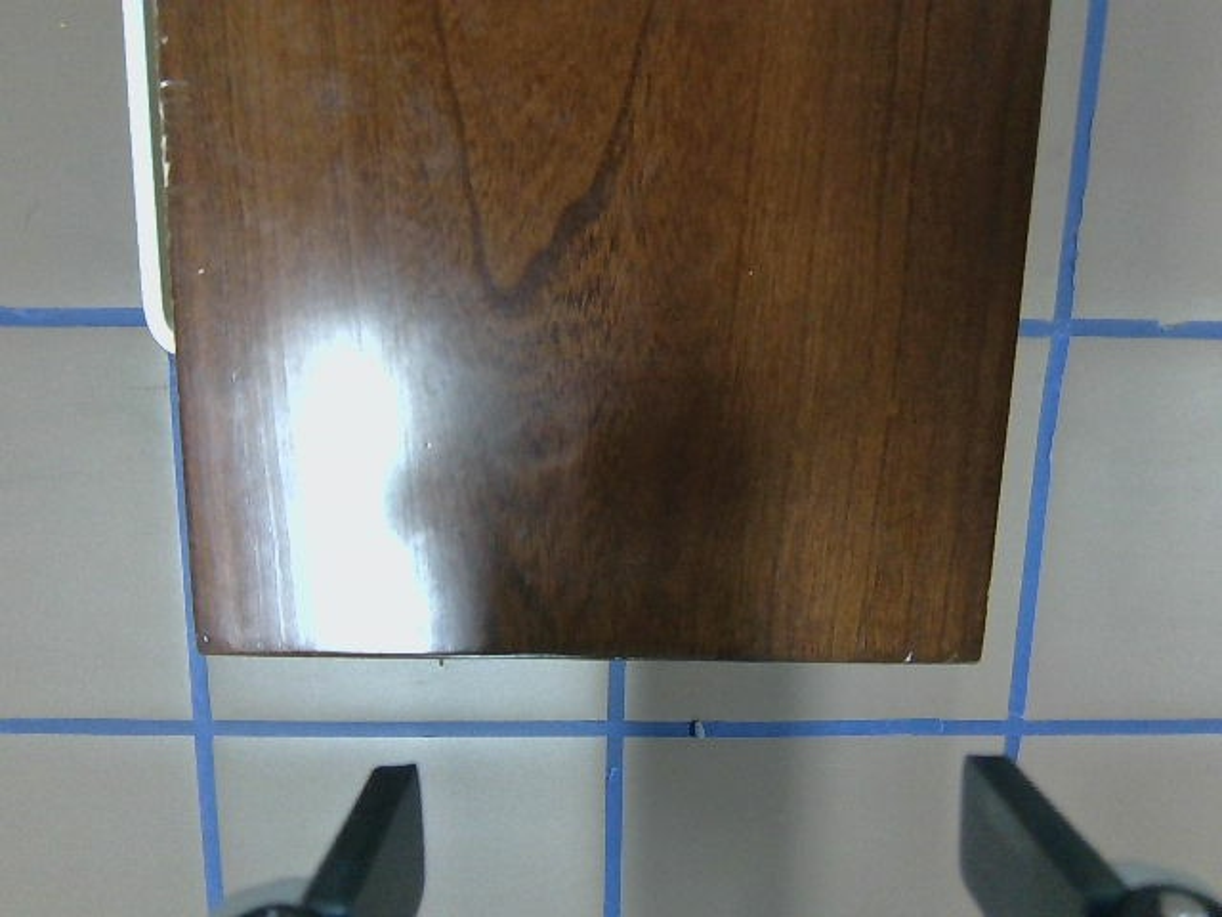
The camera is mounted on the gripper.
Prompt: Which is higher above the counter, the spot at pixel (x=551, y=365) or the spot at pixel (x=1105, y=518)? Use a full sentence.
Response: The one that's higher is the spot at pixel (x=551, y=365).

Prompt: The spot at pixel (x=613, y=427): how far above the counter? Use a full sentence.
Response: Measured up from the counter, the spot at pixel (x=613, y=427) is at 215 millimetres.

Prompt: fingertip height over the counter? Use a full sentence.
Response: To bring its tips level with the counter, the hand must descend 344 millimetres.

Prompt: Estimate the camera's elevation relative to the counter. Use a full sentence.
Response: The camera is 491 millimetres above the counter.

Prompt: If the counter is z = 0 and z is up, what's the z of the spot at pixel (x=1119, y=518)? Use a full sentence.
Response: Relative to the counter, the height of the spot at pixel (x=1119, y=518) is 0 millimetres.

